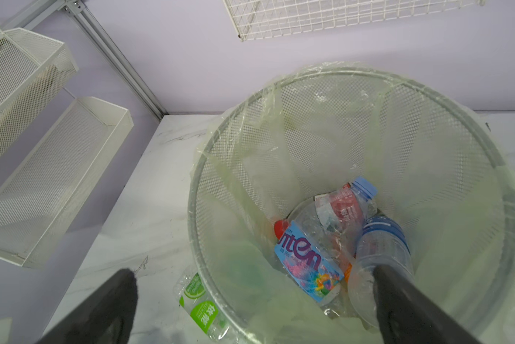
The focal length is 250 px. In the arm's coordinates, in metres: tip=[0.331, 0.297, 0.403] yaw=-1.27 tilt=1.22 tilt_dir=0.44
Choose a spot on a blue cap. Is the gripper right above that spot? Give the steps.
Blue cap: at (364, 186)
Spot straight below the gripper: (307, 323)
Offset right in the image ≈ 0.085 m
Offset up in the image ≈ 0.156 m
Image right, in the arm's axes = (cos(yaw), sin(yaw)) = (cos(-1.27), sin(-1.27)) = (0.296, -0.955)
Image up, in the arm's axes = (-sin(yaw), cos(yaw)) = (0.955, 0.296)
Move = offset right × image right + offset up × image up = 0.085 × (0.296, -0.955) + 0.156 × (0.955, 0.296) = (0.174, -0.035) m
Target = tip + move = (0.331, 0.297) + (0.174, -0.035) = (0.505, 0.262) m
Distance to move = √(0.174² + (-0.035)²) = 0.177 m
Lined up (within 0.02 m)? 0.177 ≥ 0.02, so no
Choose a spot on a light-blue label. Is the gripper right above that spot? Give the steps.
Light-blue label: at (318, 275)
Spot straight below the gripper: (307, 323)
Offset right in the image ≈ -0.001 m
Offset up in the image ≈ 0.062 m
Image right, in the arm's axes = (cos(yaw), sin(yaw)) = (cos(-1.27), sin(-1.27)) = (0.296, -0.955)
Image up, in the arm's axes = (-sin(yaw), cos(yaw)) = (0.955, 0.296)
Move = offset right × image right + offset up × image up = -0.001 × (0.296, -0.955) + 0.062 × (0.955, 0.296) = (0.059, 0.019) m
Target = tip + move = (0.331, 0.297) + (0.059, 0.019) = (0.390, 0.316) m
Distance to move = √(0.059² + 0.019²) = 0.062 m
Lined up (within 0.02 m)? 0.062 ≥ 0.02, so no
